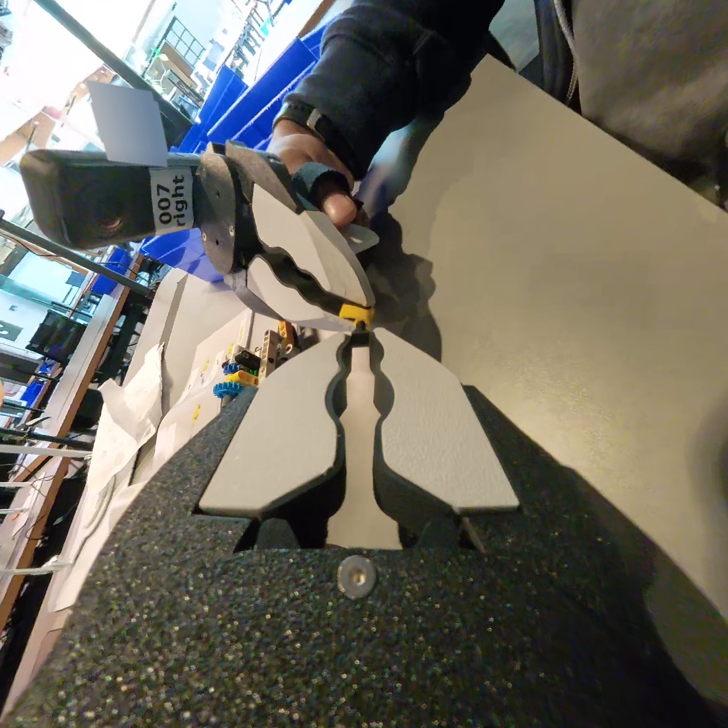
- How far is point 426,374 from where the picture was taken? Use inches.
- 4.0 in.
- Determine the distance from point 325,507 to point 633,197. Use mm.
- 190 mm.
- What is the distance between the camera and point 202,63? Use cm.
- 422.0 cm.
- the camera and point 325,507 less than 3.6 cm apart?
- No.
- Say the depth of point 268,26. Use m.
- 3.354 m.
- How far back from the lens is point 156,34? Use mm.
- 4111 mm.
